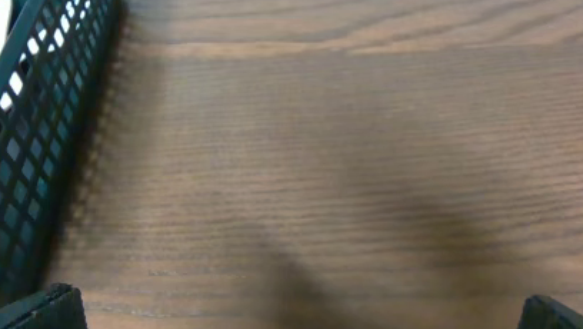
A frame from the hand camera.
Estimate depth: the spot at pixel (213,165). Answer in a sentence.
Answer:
The camera sees the spot at pixel (213,165) at a depth of 257 mm.
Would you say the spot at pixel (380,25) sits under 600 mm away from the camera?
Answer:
yes
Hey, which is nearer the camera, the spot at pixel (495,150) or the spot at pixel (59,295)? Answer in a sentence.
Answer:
Of the spot at pixel (59,295) and the spot at pixel (495,150), the one nearer the lens is the spot at pixel (59,295).
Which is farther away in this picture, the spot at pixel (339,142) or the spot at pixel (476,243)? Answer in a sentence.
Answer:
In terms of distance to the camera, between the spot at pixel (339,142) and the spot at pixel (476,243) the larger belongs to the spot at pixel (339,142).
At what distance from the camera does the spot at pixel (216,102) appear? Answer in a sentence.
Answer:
The estimated depth of the spot at pixel (216,102) from the camera is 284 mm.
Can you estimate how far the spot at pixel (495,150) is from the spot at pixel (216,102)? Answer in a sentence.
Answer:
The 3D distance between the spot at pixel (216,102) and the spot at pixel (495,150) comes to 164 mm.
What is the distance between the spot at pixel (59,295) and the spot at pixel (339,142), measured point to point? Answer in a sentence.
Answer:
distance from the spot at pixel (59,295) to the spot at pixel (339,142) is roughly 188 mm
